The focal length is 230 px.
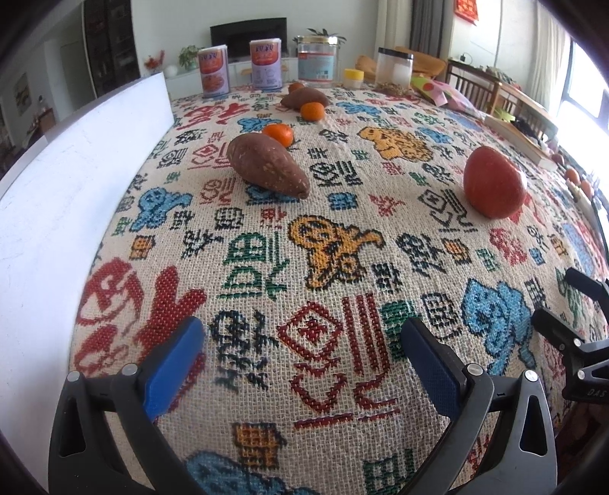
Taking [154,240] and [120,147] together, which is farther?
[120,147]

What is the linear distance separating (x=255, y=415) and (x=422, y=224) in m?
0.157

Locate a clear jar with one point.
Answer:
(316,67)

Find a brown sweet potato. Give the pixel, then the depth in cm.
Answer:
(267, 166), 15.3 cm

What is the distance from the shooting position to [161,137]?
0.262 metres

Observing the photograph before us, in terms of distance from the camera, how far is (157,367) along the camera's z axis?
0.065 m

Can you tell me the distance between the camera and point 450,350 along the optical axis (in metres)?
0.073

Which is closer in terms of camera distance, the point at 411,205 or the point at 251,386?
the point at 251,386

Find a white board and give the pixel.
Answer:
(69, 183)

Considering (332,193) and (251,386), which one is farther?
(332,193)

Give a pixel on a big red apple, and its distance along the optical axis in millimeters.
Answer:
(494, 182), 135 millimeters

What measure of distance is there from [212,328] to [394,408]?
0.097m

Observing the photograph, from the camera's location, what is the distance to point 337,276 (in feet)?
0.424

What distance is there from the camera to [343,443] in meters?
0.075

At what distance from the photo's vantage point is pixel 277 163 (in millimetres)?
152

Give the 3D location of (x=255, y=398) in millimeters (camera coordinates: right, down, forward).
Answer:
(-20, 65, 89)

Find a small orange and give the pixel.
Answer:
(279,134)

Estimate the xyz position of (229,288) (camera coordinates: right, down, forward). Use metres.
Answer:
(-0.040, 0.020, 0.124)

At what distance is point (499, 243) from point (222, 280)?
211 millimetres

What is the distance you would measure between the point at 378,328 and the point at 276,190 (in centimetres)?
11.1

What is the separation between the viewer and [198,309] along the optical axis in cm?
11.5

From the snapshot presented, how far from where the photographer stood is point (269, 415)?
84 millimetres

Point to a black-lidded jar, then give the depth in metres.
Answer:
[394,71], 0.374 metres
